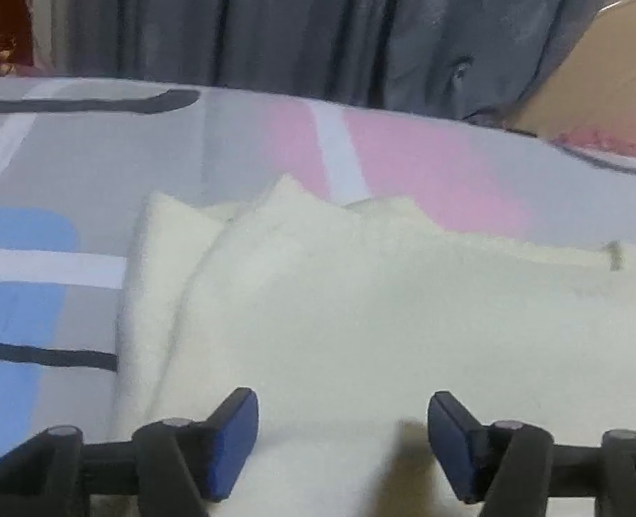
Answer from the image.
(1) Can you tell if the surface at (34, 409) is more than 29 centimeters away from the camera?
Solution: nope
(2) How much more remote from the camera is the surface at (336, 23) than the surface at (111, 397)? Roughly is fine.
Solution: 97 centimeters
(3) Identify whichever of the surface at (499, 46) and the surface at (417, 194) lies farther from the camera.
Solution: the surface at (499, 46)
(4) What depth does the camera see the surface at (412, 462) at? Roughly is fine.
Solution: 16 centimeters
